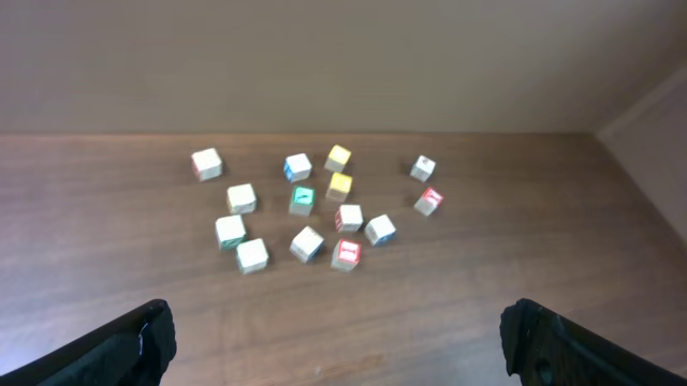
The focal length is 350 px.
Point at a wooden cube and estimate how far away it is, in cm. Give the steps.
Position in the image: (206, 161)
Edges: (202, 150), (211, 178)
Span in the image = sqrt((211 - 202)**2 + (178 - 150)**2) = 29 px
Actual span ~ 4.1 cm
Distance from the camera = focal length * actual span / span in the image = 350 * 4.1 / 29 = 49.5 cm
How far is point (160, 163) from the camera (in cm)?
50.3
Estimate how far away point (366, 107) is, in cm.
60.5
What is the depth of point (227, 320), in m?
0.41
